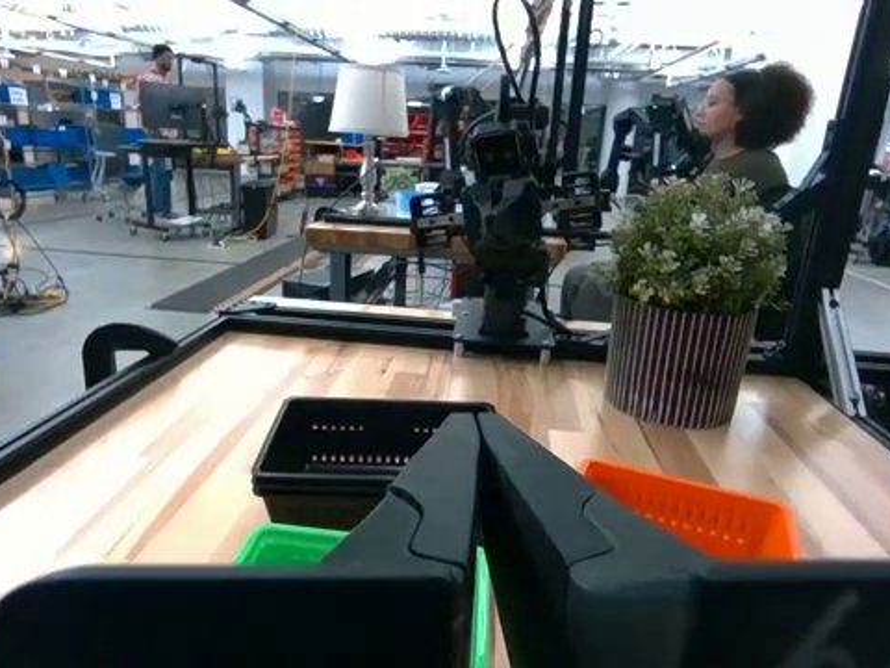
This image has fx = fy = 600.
**To hold on to the plant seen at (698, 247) with a single half-width crop, which side should I cut away, right or left?**
Left

**The plant would linger in the frame longest under a pan in which direction, right or left?**
Right

